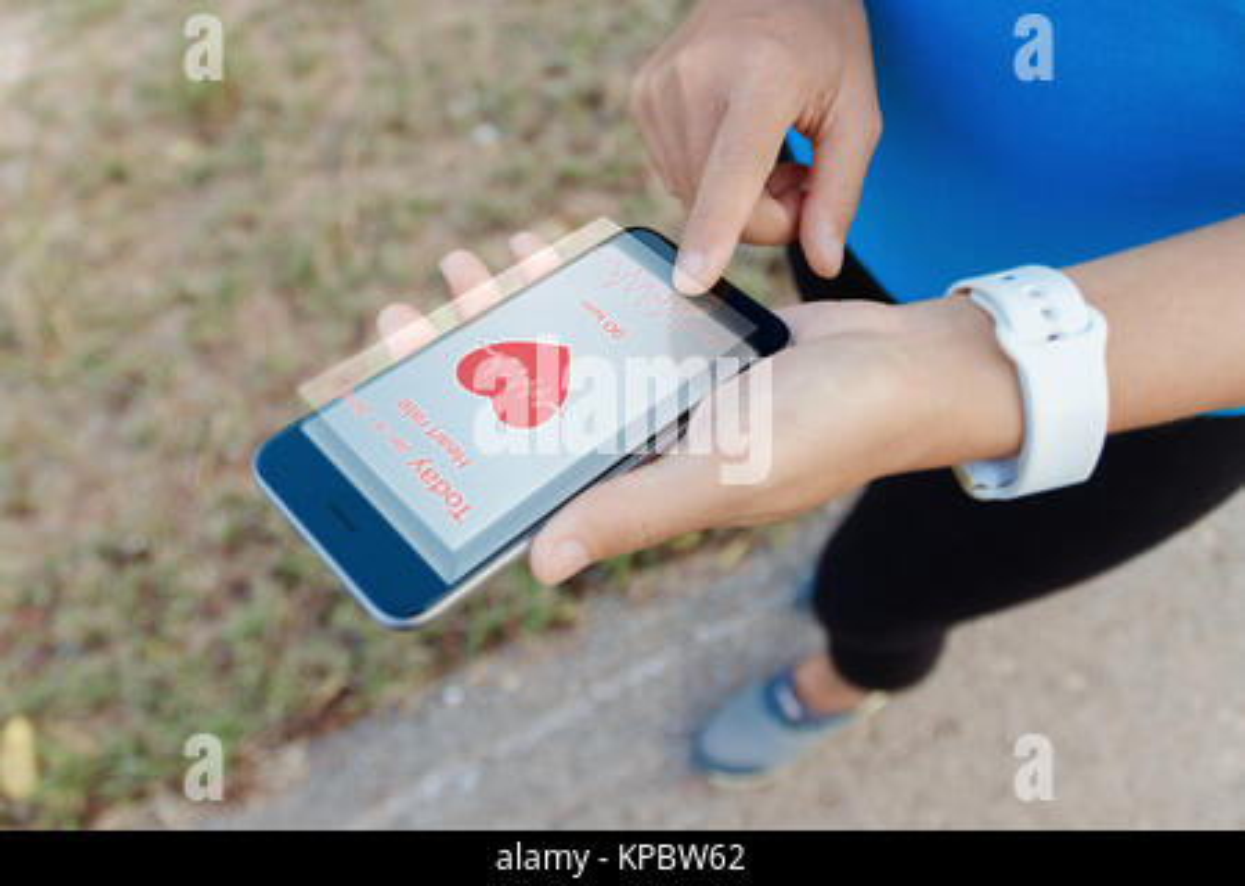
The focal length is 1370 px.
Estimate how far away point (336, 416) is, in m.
0.400
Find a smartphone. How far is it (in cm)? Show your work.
Position in the image: (507, 422)
Edges: (314, 544), (734, 289)
Size in the image = √((734 − 314)² + (544 − 289)²) = 491 px
True size ≈ 14.2 cm
Distance = focal length × true size ÷ size in the image = 1370 × 14.2 ÷ 491 = 39.6 cm
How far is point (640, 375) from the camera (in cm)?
40.0
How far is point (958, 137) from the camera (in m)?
0.368
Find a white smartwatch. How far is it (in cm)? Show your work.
Position in the image: (1047, 380)
Edges: (1041, 267), (1047, 488)
Size in the image = √((1047 − 1041)² + (488 − 267)²) = 221 px
True size ≈ 5.2 cm
Distance = focal length × true size ÷ size in the image = 1370 × 5.2 ÷ 221 = 32.2 cm
